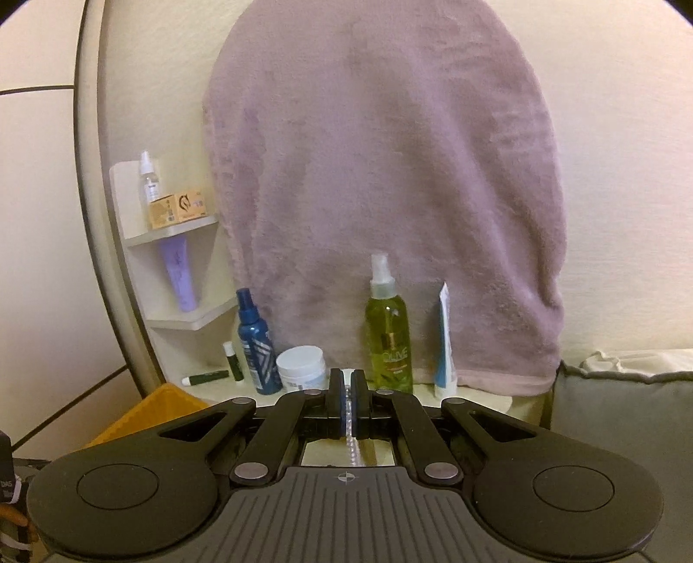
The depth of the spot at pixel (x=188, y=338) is 0.518 m.
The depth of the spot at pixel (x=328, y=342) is 0.433 m.
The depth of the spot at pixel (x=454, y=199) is 0.312 m.
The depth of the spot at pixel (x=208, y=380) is 0.500 m.
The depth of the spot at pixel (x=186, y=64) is 0.386 m.
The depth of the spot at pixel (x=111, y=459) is 0.049 m.
